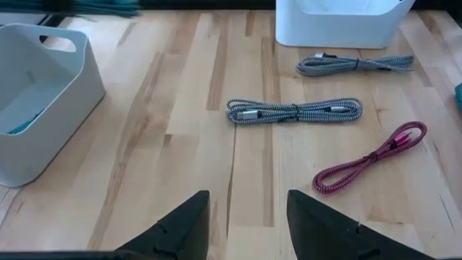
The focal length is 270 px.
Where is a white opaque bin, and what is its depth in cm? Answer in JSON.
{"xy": [354, 23], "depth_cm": 40.3}
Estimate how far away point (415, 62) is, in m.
0.413
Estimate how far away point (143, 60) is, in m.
0.446
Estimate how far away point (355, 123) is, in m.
0.341
